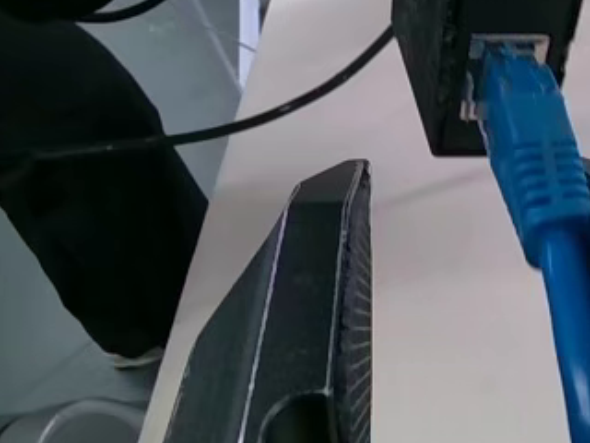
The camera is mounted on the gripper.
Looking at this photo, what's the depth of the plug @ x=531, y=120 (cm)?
9.3
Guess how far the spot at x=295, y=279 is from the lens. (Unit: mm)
70
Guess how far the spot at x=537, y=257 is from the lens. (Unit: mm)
79
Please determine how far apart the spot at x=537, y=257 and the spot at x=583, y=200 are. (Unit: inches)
0.3
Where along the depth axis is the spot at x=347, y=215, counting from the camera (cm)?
7.8
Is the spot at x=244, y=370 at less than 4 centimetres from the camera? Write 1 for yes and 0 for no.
0
